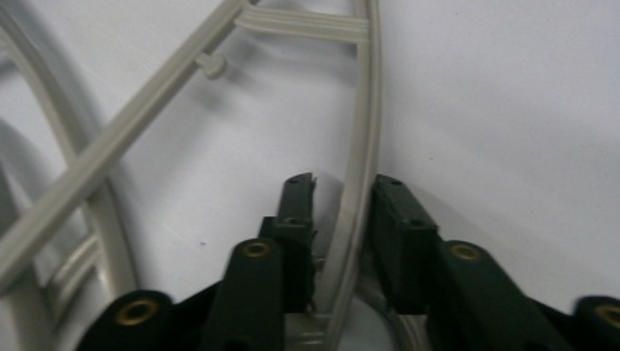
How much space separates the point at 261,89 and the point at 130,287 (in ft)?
0.286

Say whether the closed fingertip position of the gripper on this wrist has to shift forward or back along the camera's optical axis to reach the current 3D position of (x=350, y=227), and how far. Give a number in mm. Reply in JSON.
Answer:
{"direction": "back", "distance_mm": 30}

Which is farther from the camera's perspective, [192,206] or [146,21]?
[146,21]

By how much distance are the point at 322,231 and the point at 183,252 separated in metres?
0.052

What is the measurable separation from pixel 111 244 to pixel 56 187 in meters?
0.021

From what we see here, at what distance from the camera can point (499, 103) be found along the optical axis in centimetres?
12.6

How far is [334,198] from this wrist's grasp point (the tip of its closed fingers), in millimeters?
7

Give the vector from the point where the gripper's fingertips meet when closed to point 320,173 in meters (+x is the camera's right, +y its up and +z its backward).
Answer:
(-0.004, 0.007, -0.010)

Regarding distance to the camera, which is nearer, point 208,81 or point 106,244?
point 106,244

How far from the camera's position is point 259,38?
0.470 ft

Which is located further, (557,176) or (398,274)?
(557,176)

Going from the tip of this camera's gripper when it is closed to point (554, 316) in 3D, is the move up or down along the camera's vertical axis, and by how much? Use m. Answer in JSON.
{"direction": "down", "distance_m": 0.018}

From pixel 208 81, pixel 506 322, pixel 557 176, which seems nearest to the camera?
pixel 506 322

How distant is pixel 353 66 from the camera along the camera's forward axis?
0.136 meters

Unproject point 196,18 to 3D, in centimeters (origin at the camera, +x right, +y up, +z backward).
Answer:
(-5.3, 7.4, -14.9)

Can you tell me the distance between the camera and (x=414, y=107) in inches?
5.04

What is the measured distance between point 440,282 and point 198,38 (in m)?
0.096

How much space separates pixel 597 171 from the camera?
4.55 inches

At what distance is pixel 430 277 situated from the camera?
6.4 cm

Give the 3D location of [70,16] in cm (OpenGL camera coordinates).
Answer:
(-11.7, 7.8, -15.5)

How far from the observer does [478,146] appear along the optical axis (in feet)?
0.398

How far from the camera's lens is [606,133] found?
0.120 meters

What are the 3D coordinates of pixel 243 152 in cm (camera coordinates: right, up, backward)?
(-2.6, 0.9, -12.7)

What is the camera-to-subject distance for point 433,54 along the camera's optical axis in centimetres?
13.5

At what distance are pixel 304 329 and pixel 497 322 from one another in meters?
0.043

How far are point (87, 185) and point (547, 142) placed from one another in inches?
6.11

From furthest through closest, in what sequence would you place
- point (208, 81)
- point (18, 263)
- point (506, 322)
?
point (208, 81) → point (18, 263) → point (506, 322)
